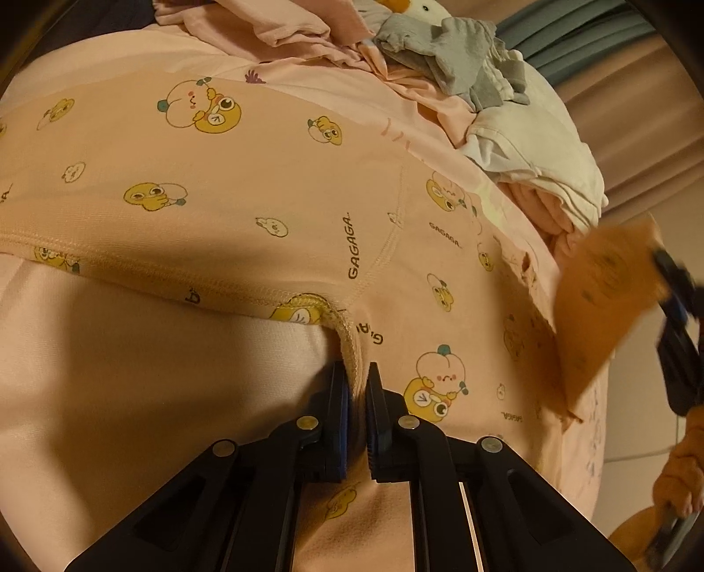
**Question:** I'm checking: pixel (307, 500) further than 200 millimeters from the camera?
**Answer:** no

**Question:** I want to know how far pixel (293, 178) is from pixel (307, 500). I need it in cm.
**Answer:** roughly 14.4 centimeters

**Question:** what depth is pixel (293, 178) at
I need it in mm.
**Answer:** 122 millimeters, roughly.

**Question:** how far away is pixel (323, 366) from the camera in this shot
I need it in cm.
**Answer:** I'd estimate 10.4 centimeters.

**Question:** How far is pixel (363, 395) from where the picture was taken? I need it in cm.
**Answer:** The camera is 10.1 centimeters from pixel (363, 395).

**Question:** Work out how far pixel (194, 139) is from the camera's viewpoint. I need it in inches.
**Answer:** It's roughly 3.8 inches from the lens.

